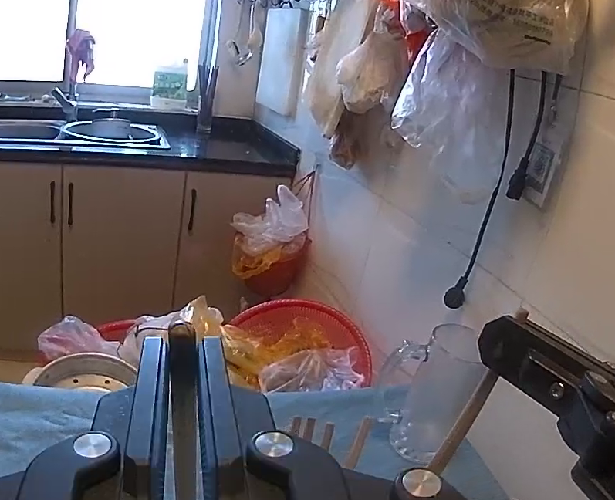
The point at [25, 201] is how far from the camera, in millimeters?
1199

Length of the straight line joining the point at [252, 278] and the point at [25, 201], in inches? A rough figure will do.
28

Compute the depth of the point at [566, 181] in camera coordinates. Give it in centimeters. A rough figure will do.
57

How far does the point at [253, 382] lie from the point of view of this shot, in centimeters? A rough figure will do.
87

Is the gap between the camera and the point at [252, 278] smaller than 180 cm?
Yes.

